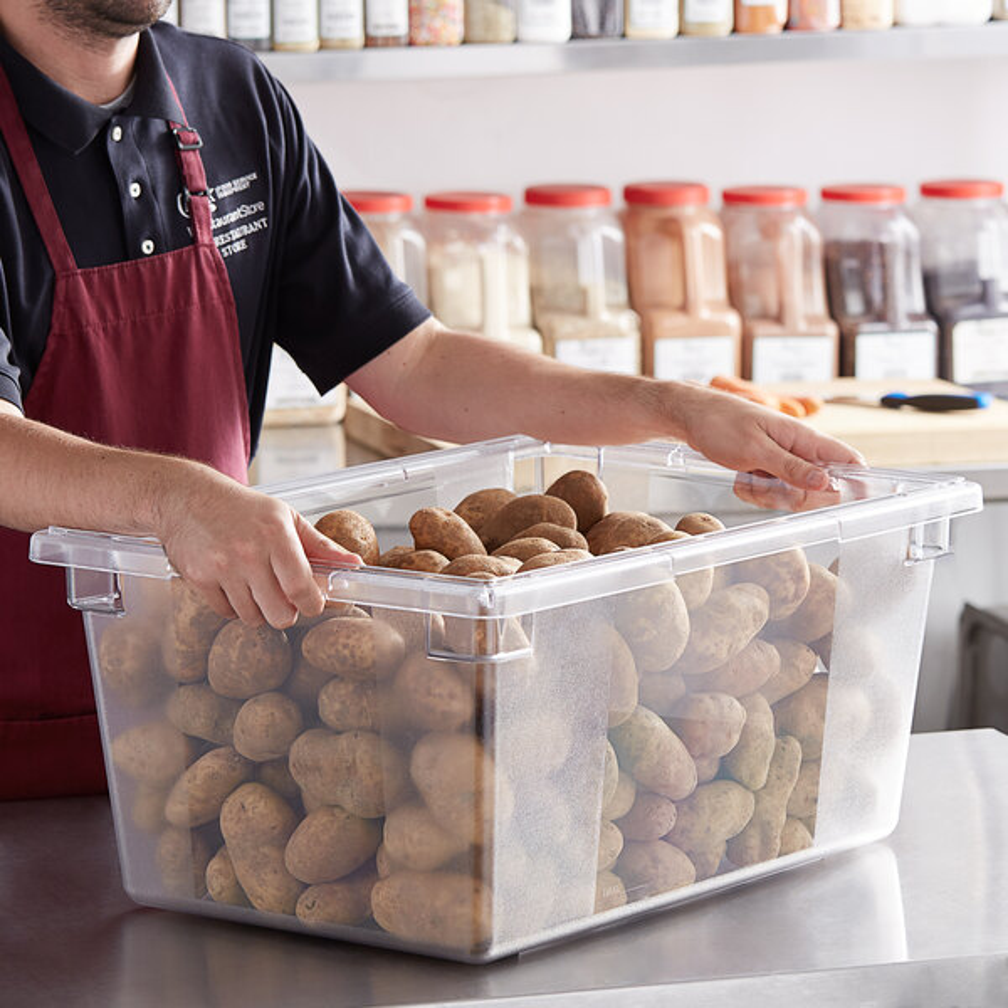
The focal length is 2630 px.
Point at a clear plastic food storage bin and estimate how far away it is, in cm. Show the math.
Pixel: (516, 694)
Edges: (106, 761), (919, 627)
Apparent size = √((919 − 106)² + (761 − 627)²) = 824 px
Physical size ≈ 62.9 cm
Depth = focal length × physical size ÷ apparent size = 2630 × 62.9 ÷ 824 = 200.8 cm
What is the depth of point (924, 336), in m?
3.809
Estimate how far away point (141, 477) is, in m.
2.020
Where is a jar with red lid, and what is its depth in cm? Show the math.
Pixel: (679, 283)
Edges: (659, 182), (701, 380)
Apparent size = √((701 − 659)² + (380 − 182)²) = 202 px
Physical size ≈ 29.2 cm
Depth = focal length × physical size ÷ apparent size = 2630 × 29.2 ÷ 202 = 380.2 cm
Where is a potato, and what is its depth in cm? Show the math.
Pixel: (768, 808)
Edges: (745, 866), (795, 740)
Apparent size = √((795 − 745)² + (866 − 740)²) = 136 px
Physical size ≈ 10.8 cm
Depth = focal length × physical size ÷ apparent size = 2630 × 10.8 ÷ 136 = 208.9 cm
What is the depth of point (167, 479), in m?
2.004
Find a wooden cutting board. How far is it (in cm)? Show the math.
Pixel: (837, 419)
Edges: (348, 429), (1003, 429)
Apparent size = 1003 − 348 = 655 px
Physical size ≈ 85.2 cm
Depth = focal length × physical size ÷ apparent size = 2630 × 85.2 ÷ 655 = 342.1 cm
